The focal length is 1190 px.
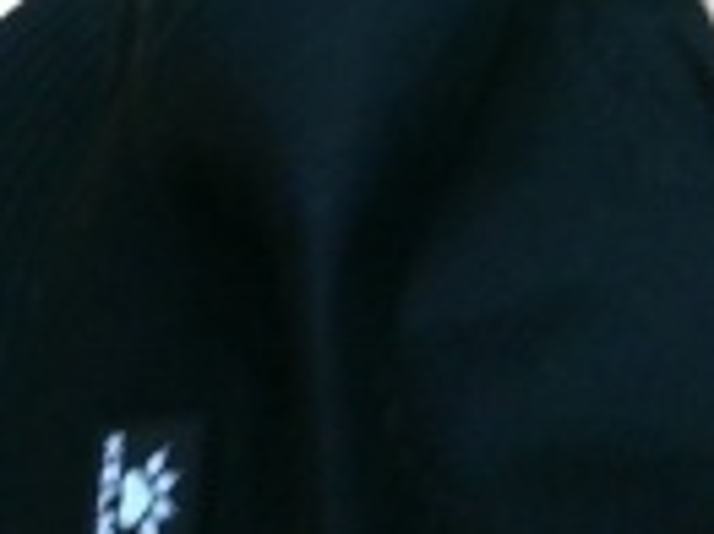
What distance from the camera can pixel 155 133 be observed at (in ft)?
0.930

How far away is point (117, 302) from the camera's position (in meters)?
0.284

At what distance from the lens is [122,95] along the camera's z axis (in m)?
0.296

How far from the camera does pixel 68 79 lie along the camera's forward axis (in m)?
0.300

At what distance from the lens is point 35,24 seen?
30.5 centimetres

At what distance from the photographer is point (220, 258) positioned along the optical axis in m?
0.282
